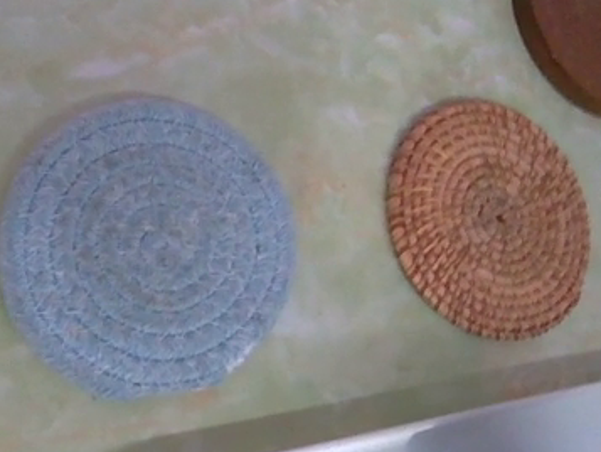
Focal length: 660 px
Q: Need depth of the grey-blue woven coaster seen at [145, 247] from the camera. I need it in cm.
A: Roughly 22.7cm.
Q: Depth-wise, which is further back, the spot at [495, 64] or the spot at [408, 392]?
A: The spot at [495, 64].
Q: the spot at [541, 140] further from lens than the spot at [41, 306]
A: Yes.
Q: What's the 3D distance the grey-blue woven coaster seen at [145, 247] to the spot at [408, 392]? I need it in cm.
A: Roughly 12.0cm.
